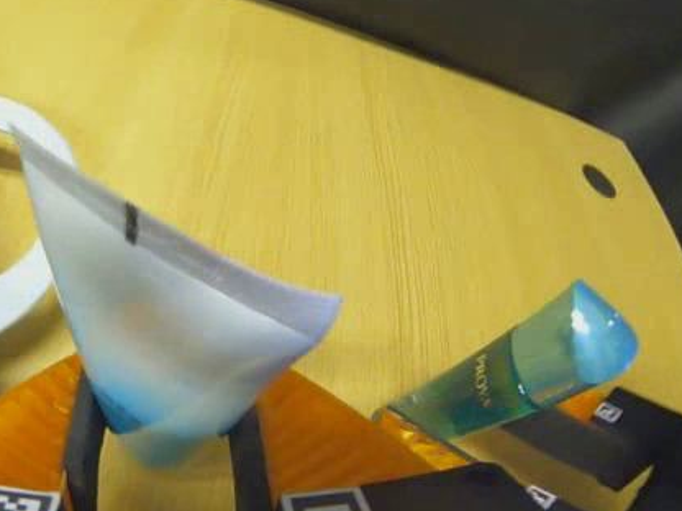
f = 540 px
How far does the white tube @ [161, 297] lie from the point of view of this shot? Roughly is fine. Answer in a sentence. -> I'd estimate 3in.
Please report the distance between the lens and point [551, 398]. Roughly is fine. Tell me briefly. -> Estimated at 6in.
Does the bottle @ [522, 370] sit beyond the 10in mark from the camera? Yes or no? -> No.
Checking: how far is the white tube @ [161, 297] from the bottle @ [522, 370]? Roughly is fine. Tell me briefly. -> Straight line: 5in.
